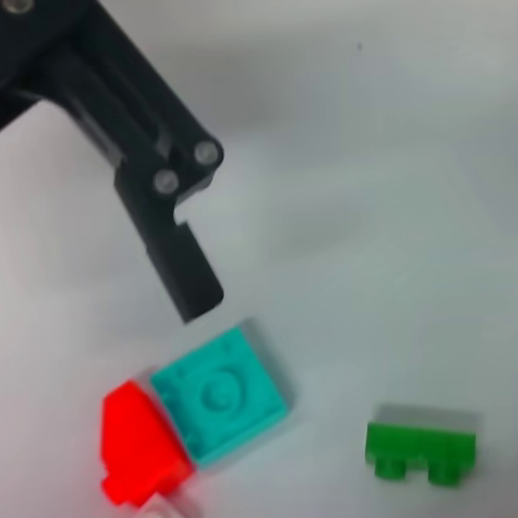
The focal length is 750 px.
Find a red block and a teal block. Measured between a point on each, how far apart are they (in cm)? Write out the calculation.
Red block: pixel (147, 462), depth ≈ 21.9 cm
Teal block: pixel (219, 396), depth ≈ 23.1 cm
Offset in the image plane ≈ 2.5 cm
Depth offset = 23.1 − 21.9 = 1.2 cm
Distance = √(offset in the image plane² + depth offset²) = √(2.5² + 1.2²) = 2.8 cm
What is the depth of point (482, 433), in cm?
23.3
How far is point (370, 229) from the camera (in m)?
0.263
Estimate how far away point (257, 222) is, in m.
0.267
